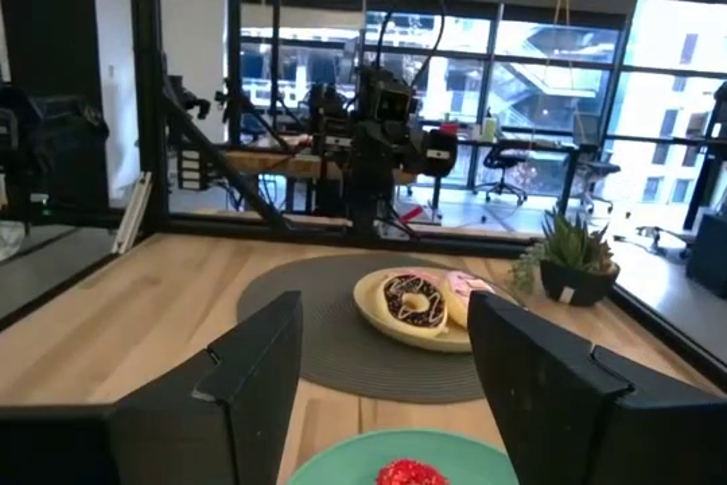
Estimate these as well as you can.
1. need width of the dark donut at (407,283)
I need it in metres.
About 0.064 m across.
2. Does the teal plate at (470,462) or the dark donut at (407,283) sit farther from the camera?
That's the dark donut.
